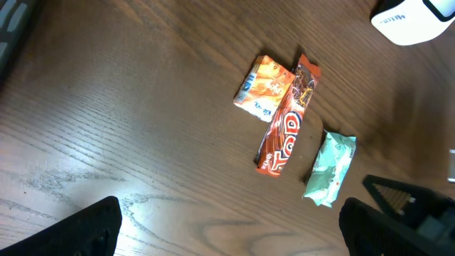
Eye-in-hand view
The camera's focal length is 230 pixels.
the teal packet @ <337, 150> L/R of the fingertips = right
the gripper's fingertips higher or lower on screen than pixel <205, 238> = higher
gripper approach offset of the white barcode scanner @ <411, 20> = 28 cm
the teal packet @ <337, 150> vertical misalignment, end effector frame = down: 12 cm
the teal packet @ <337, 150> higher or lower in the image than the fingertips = higher
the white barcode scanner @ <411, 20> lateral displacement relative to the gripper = right: 25 cm
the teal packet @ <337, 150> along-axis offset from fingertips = 25 cm
